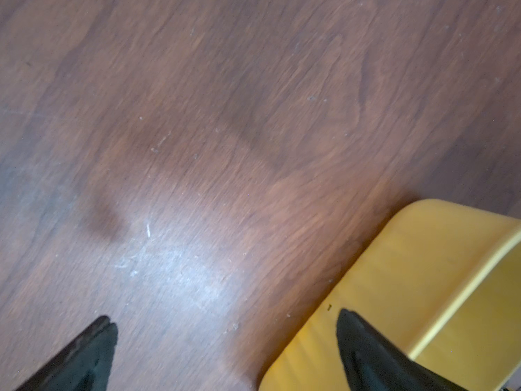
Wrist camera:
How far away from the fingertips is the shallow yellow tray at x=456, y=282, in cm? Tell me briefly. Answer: The shallow yellow tray at x=456, y=282 sits 12 cm from the gripper's fingertips.
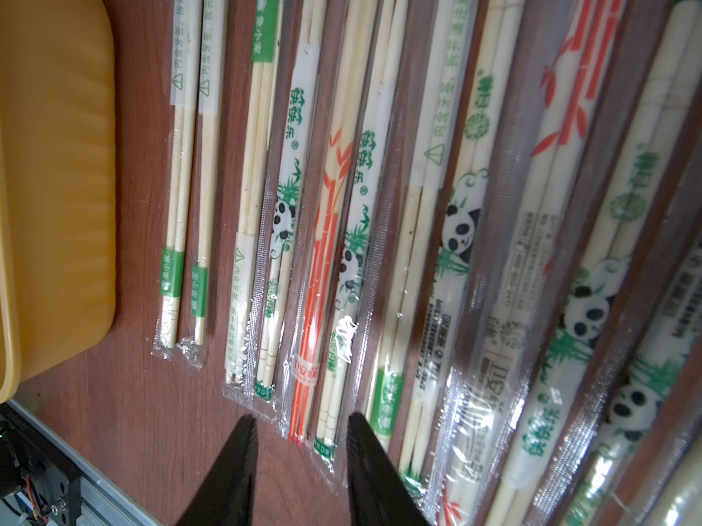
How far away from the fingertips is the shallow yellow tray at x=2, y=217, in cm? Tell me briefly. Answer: The shallow yellow tray at x=2, y=217 sits 15 cm from the gripper's fingertips.
